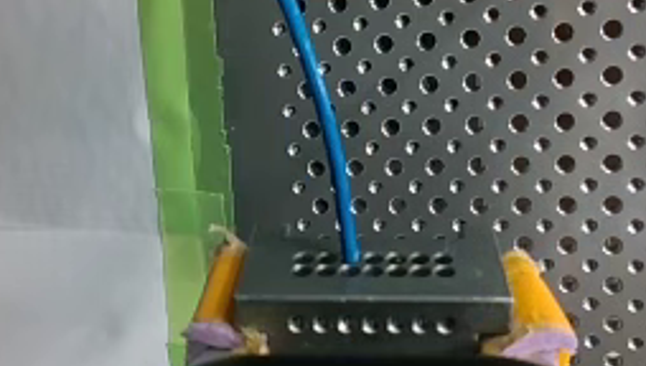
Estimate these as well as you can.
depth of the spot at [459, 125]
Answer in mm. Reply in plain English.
The range from the camera to the spot at [459, 125] is 354 mm.
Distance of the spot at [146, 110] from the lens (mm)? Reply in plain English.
From the lens, the spot at [146, 110] is about 400 mm away.
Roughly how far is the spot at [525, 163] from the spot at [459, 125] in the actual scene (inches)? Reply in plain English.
In the real scene, the spot at [525, 163] and the spot at [459, 125] are separated by 1.4 in, point to point.
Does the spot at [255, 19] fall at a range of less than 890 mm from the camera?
Yes.
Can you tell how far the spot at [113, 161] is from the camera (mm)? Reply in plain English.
In this image, the depth of the spot at [113, 161] is roughly 418 mm.
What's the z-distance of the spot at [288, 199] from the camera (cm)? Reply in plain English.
In camera coordinates, the spot at [288, 199] has a depth of 39.2 cm.
